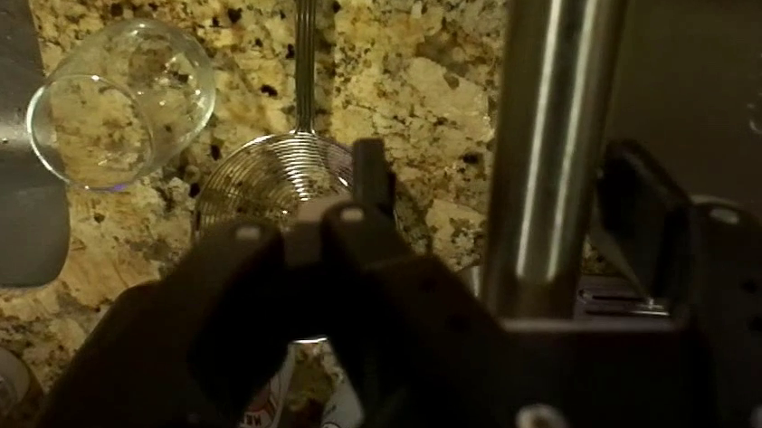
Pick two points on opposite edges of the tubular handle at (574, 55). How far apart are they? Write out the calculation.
Actual span ≈ 1.9 cm
Endpoints: (505, 46), (615, 61)
Span in pixels = √((615 − 505)² + (61 − 46)²) = 111 px
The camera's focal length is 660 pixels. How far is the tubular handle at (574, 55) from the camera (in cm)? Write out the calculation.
Depth = focal length × actual span / span in pixels = 660 × 1.9 / 111 = 11.3 cm
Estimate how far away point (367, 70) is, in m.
0.433
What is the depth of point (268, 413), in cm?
44.7
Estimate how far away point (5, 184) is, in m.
0.705
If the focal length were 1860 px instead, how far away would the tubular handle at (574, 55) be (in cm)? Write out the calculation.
Depth = focal length × actual span / span in pixels = 1860 × 1.9 / 111 = 31.8 cm
